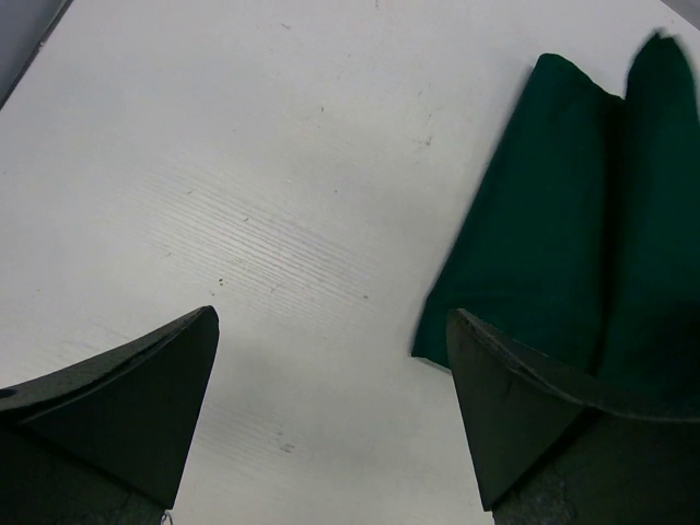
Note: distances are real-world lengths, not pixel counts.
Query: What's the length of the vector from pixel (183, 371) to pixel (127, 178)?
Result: ~24.2cm
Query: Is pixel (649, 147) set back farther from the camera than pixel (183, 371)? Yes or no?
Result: Yes
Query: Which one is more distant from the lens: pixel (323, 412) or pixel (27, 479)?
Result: Pixel (323, 412)
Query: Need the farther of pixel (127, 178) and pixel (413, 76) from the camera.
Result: Pixel (413, 76)
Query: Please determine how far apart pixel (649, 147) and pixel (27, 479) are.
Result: ~46.7cm
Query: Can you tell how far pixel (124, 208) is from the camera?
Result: ~30.8cm
